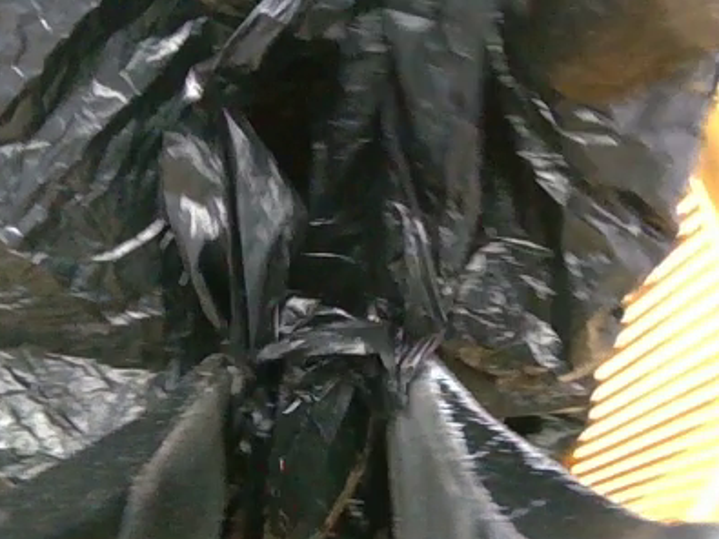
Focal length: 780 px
- Which is further off, the bag at x=310, y=428 or the spot at x=701, y=368?
A) the bag at x=310, y=428
B) the spot at x=701, y=368
- B
- What is the direct line distance between the spot at x=539, y=39 and the bag at x=310, y=428?
A) 135 mm
B) 74 mm
- B
- How far into the scene is the spot at x=565, y=113, counting from the camera?
A) 133 mm
B) 510 mm
C) 260 mm
- A
- Tell me how far into the scene the spot at x=126, y=179 sits, measured from the camera.
A) 279 mm
B) 129 mm
C) 60 mm
- B
- How much distance separates the camera from the spot at x=419, y=193?
A) 126 mm
B) 35 mm
C) 67 mm
D) 240 mm
- A
- What depth does the camera see the spot at x=166, y=148 at?
A) 124 mm
B) 86 mm
C) 177 mm
- A
